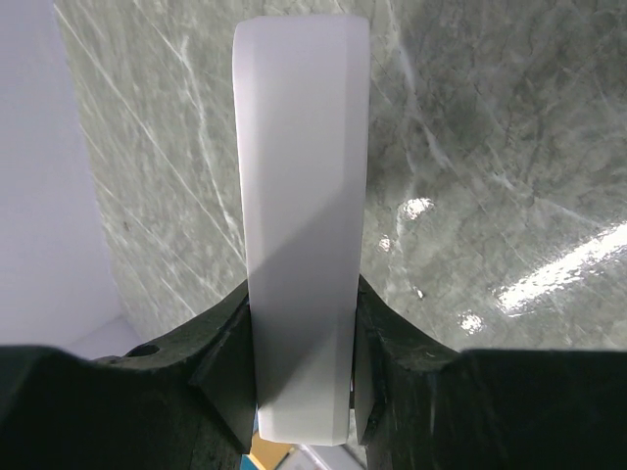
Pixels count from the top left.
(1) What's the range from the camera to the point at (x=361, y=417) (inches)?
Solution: 3.9 inches.
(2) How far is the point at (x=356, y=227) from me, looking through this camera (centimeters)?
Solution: 9.6 centimeters.
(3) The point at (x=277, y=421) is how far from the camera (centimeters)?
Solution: 12.3 centimeters.
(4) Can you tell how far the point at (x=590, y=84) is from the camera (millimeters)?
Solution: 130 millimeters.
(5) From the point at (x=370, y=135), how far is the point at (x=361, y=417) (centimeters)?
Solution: 14.2 centimeters.
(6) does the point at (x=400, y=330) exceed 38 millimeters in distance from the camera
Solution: Yes.
